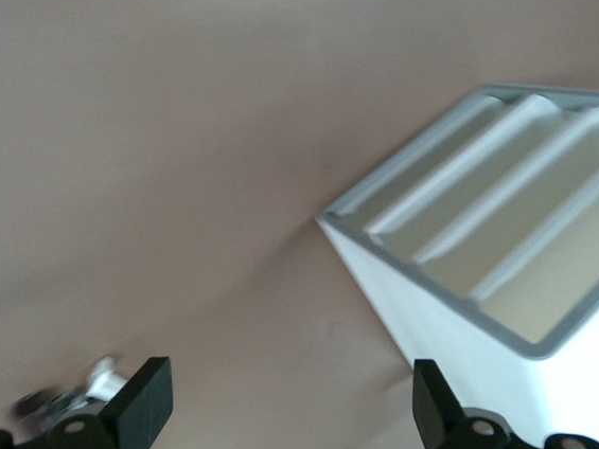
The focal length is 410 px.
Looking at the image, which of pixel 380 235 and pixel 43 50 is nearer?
pixel 43 50

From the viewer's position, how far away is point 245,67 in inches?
15.24

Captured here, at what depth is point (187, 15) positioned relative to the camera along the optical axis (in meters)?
0.353

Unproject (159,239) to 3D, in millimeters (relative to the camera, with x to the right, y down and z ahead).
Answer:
(-137, 15, 409)

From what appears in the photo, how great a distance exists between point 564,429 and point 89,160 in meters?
0.436

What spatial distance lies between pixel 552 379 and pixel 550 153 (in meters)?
0.223

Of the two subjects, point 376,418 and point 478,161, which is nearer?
point 478,161

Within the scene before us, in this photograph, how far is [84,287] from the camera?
394mm

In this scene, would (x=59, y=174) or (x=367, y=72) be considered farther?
(x=367, y=72)

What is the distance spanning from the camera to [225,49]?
375 millimetres

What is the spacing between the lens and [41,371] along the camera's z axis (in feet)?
1.325

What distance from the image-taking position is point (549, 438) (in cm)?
9.7

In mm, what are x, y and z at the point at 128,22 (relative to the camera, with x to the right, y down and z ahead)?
(-138, -163, 338)

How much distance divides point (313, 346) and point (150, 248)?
25.5cm

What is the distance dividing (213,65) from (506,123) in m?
0.310

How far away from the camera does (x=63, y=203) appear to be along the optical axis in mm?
363

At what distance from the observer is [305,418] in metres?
0.584

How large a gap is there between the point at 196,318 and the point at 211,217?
11.7 cm

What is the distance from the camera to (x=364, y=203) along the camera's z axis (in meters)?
0.461

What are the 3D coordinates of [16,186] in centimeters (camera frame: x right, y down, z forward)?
(-23.1, -3.1, 34.4)

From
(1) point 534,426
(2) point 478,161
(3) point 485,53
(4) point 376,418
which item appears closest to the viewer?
(1) point 534,426

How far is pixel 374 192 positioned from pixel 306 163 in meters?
0.086

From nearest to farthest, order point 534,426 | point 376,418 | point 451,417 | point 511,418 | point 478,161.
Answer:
point 451,417, point 534,426, point 511,418, point 478,161, point 376,418
